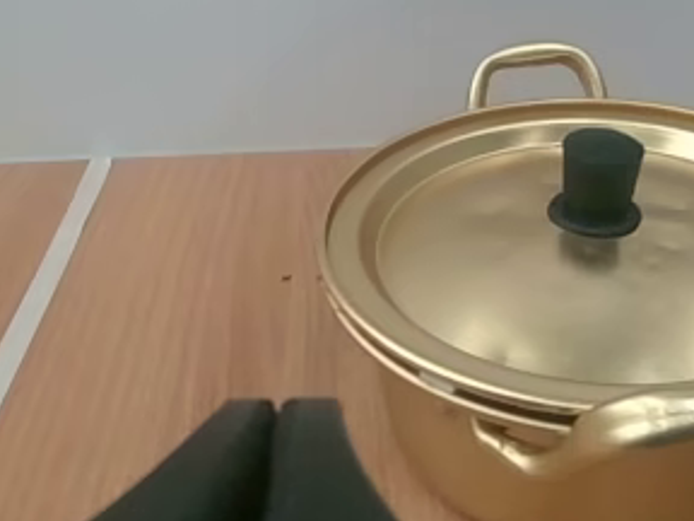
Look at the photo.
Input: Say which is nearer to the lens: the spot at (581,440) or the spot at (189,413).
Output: the spot at (581,440)
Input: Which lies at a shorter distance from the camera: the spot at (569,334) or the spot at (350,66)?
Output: the spot at (569,334)
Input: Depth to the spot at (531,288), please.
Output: 26.2 centimetres
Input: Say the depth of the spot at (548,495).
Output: 24.8 centimetres
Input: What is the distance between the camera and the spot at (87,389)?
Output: 34.7 centimetres
